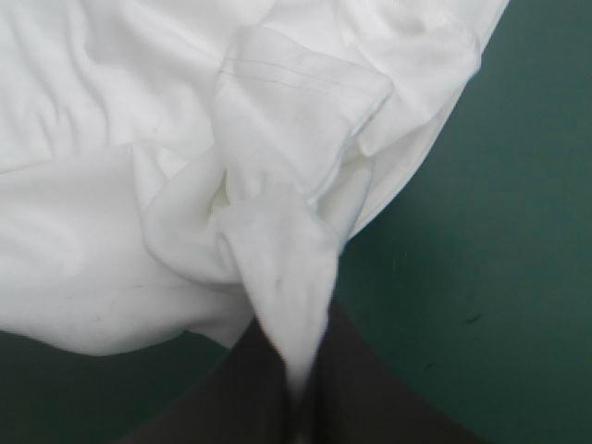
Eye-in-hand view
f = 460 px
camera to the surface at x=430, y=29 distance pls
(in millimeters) The camera is separated from the surface at x=430, y=29 by 210 mm.
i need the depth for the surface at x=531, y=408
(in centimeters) The surface at x=531, y=408 appears at a camera distance of 22.3 cm.
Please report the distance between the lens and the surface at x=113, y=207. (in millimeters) The estimated depth of the surface at x=113, y=207 from the camera is 234 mm.
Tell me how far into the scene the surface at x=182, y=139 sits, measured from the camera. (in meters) The surface at x=182, y=139 appears at a camera distance of 0.232 m.
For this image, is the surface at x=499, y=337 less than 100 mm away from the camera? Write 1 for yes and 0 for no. 0
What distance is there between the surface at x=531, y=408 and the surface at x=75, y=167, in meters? The distance of the surface at x=531, y=408 from the surface at x=75, y=167 is about 0.256 m.
